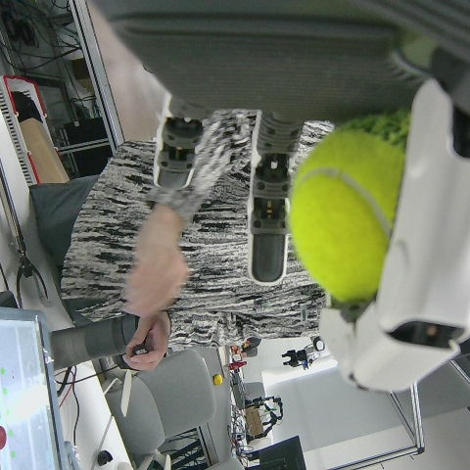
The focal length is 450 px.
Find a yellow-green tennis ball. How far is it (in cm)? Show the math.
Location: (345, 218)
Edges: (327, 291), (357, 118)
Size in the image = √((357 − 327)² + (291 − 118)²) = 176 px
Physical size ≈ 4.3 cm
Depth = focal length × physical size ÷ size in the image = 450 × 4.3 ÷ 176 = 11.0 cm
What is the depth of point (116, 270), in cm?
101.4
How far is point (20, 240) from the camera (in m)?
0.964
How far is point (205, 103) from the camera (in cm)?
10.8
